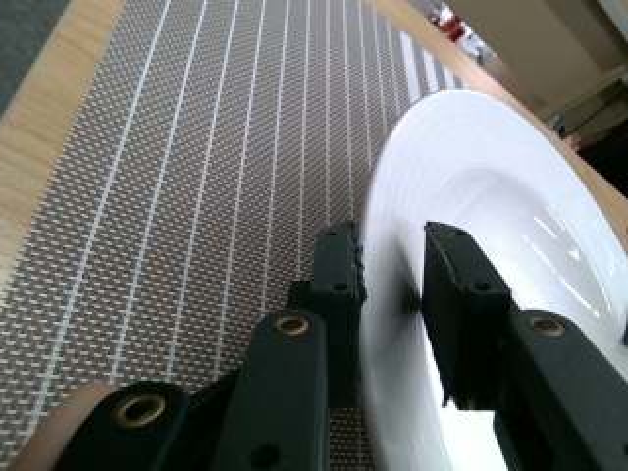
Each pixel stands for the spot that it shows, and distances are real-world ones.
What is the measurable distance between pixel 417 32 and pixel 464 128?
6.55 inches

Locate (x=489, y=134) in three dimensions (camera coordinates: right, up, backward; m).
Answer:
(0.078, 0.045, -0.182)

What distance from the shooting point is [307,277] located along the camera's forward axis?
15.4 centimetres

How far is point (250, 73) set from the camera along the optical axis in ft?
0.590

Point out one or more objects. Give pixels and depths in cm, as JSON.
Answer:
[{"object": "placemat", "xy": [181, 148], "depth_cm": 14.6}, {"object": "plate", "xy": [507, 197], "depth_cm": 19.0}]

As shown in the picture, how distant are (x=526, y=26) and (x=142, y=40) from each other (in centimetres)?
176.2

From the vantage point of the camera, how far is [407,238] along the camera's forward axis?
0.368ft

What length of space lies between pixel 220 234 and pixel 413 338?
7.5 centimetres

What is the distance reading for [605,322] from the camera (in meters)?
0.197

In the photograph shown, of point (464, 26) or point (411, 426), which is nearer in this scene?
point (411, 426)

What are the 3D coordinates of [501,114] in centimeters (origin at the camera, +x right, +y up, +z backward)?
(8.6, 5.6, -18.8)

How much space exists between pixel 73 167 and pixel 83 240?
22 mm

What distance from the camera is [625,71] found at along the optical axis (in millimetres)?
1492

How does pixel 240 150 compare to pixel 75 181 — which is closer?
pixel 75 181

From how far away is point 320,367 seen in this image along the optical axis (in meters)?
0.060

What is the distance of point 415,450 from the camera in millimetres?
80

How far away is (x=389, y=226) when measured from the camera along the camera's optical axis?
10.4 cm

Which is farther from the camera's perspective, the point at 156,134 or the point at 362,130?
the point at 362,130
